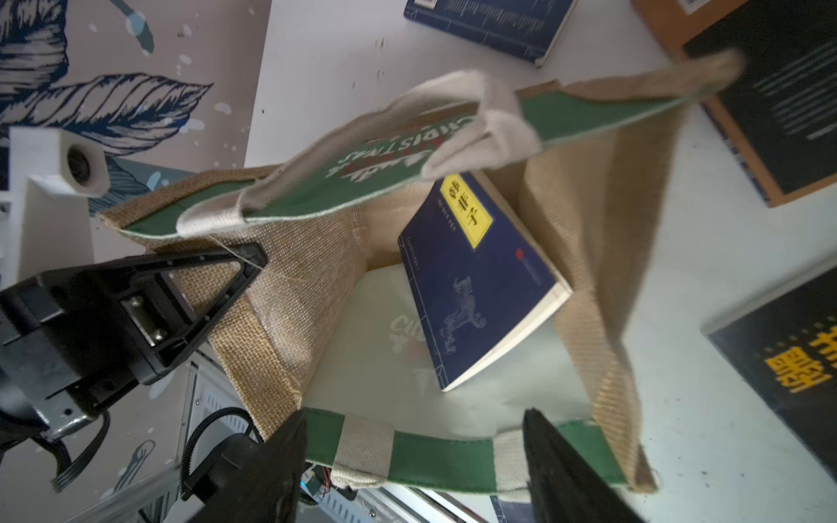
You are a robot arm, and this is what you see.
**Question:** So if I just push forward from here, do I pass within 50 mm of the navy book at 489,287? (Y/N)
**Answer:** N.

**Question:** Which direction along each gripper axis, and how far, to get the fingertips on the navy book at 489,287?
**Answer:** 55 mm right / 32 mm down / 131 mm forward.

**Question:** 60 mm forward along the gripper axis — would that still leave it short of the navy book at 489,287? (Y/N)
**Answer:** Y.

